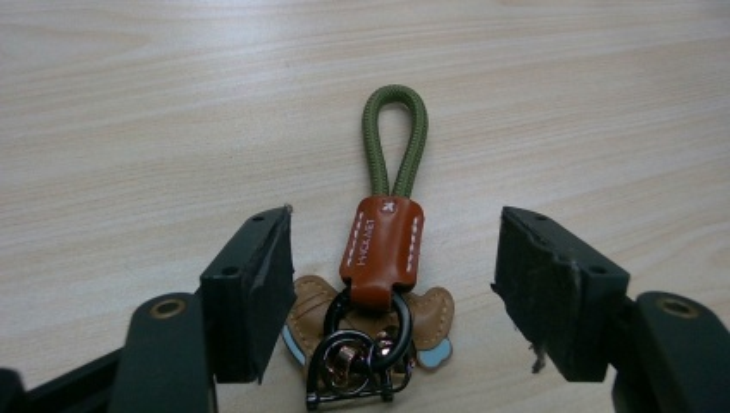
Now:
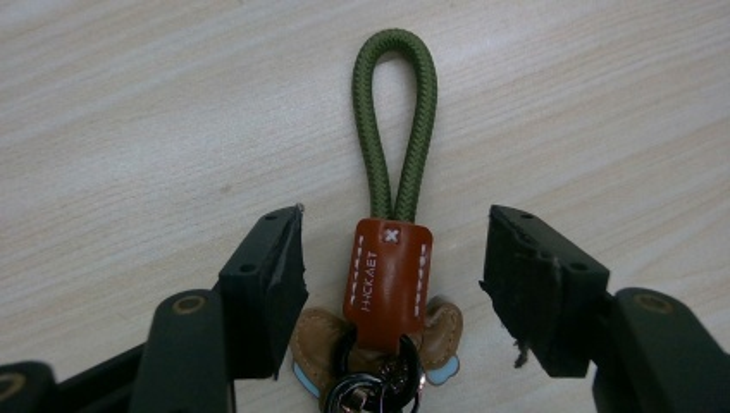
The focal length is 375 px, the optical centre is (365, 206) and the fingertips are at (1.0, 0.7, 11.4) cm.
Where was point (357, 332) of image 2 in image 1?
[351, 287]
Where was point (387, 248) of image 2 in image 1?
[384, 215]
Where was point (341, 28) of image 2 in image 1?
[359, 87]
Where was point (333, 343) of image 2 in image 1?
[325, 308]
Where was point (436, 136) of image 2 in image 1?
[428, 157]
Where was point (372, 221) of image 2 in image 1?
[373, 198]
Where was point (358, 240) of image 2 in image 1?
[358, 216]
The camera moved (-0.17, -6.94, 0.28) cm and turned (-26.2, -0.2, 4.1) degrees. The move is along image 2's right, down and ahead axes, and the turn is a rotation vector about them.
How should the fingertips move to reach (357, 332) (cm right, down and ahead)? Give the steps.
Same point in image 1: (351, 287)
Lens distortion: small
Without the rotation = (351, 287) rotated by (26.2, 0.2, -4.1) degrees = (352, 113)
Shift in y = 113 - 332 = -219 px
Pixels from centre = 113 - 206 = -93 px
Depth = (focal length * move down - pixels from centre * move ahead) / shift = (375 * (-6.94) - (-93) * 0.28) / (-219) = (-2602.5 - (-26.04)) / (-219) = -2576.46 / (-219) = 11.8 cm
Right of the camera = (x - centre x) * depth / focal length = (357 - 365) * 11.8 / 375 = -0.3 cm
Down from the camera = (y - centre y) * depth / focal length = (332 - 206) * 11.8 / 375 = 4.0 cm
Offset = (right, down, depth) - fingertips = (-0.3, 4.0, 11.8) - (1.0, 0.7, 11.4) = (-1.3, 3.3, 0.4) cm
Between the fingers? no
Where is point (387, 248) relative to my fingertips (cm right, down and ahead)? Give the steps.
Same point in image 1: (384, 215)
Lens distortion: small
Without the rotation = (384, 215) rotated by (26.2, 0.2, -4.1) degrees = (381, 31)
Shift in y = 31 - 248 = -217 px
Pixels from centre = 31 - 206 = -175 px
Depth = (focal length * move down - pixels from centre * move ahead) / shift = (375 * (-6.94) - (-175) * 0.28) / (-217) = (-2602.5 - (-49)) / (-217) = -2553.5 / (-217) = 11.8 cm
Right of the camera = (x - centre x) * depth / focal length = (387 - 365) * 11.8 / 375 = 0.7 cm
Down from the camera = (y - centre y) * depth / focal length = (248 - 206) * 11.8 / 375 = 1.3 cm
Offset = (right, down, depth) - fingertips = (0.7, 1.3, 11.8) - (1.0, 0.7, 11.4) = (-0.3, 0.6, 0.4) cm
Between the fingers? yes
